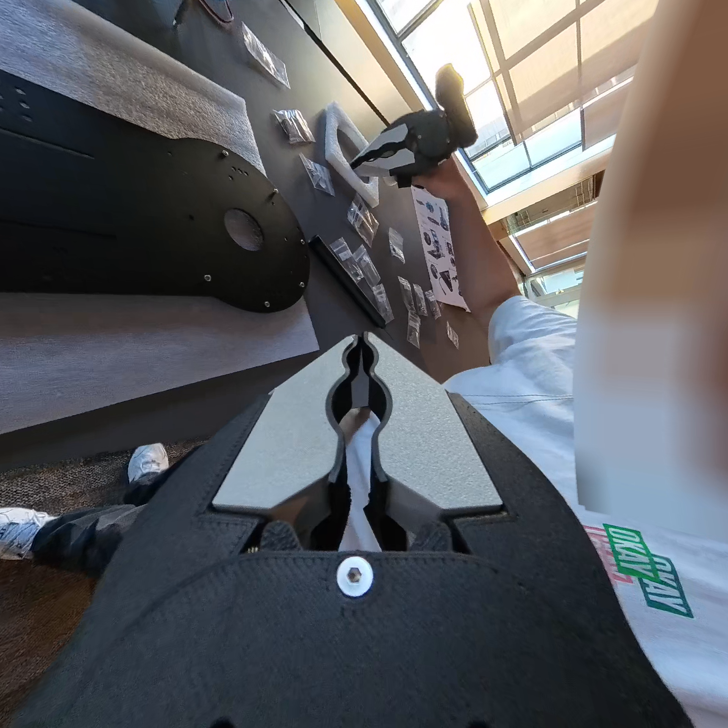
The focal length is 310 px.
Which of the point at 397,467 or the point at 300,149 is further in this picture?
the point at 300,149

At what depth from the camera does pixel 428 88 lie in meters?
3.838

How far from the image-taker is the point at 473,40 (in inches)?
134.43

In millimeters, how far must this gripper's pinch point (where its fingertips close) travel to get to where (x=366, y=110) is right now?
643

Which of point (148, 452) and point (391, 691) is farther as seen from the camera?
point (148, 452)

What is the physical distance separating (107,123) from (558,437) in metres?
0.449

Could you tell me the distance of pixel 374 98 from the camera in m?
0.636

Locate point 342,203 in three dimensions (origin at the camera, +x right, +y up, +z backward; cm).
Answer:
(-3.2, 23.7, -45.3)

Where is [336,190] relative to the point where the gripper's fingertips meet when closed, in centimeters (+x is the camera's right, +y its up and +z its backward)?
(-4.0, 23.9, -29.4)

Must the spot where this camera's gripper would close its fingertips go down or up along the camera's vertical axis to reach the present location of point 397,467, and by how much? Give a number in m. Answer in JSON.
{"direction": "down", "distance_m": 0.039}

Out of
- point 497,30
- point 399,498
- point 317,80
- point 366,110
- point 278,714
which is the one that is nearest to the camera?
point 278,714

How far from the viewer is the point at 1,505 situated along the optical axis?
2.616 feet

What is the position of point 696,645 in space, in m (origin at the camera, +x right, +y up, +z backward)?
(0.214, -0.181, -0.197)

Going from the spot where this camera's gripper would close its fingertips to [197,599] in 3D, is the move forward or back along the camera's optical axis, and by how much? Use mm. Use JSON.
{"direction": "back", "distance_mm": 105}

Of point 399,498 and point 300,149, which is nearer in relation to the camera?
point 399,498

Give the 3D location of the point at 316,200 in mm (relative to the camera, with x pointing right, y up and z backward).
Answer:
(-62, 216, -403)

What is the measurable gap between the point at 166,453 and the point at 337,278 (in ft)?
3.459

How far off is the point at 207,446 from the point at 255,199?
298 millimetres

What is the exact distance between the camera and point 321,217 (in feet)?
1.327

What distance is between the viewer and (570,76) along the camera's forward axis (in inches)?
155.11

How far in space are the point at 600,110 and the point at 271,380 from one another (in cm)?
655.4

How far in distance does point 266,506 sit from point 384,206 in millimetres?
596

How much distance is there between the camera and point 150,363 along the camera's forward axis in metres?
0.209

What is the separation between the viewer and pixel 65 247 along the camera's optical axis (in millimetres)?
180

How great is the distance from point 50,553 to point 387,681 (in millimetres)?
1104

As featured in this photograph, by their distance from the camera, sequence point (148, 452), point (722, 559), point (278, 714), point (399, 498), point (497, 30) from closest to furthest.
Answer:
1. point (278, 714)
2. point (399, 498)
3. point (722, 559)
4. point (148, 452)
5. point (497, 30)

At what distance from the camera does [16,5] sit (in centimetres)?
19.1
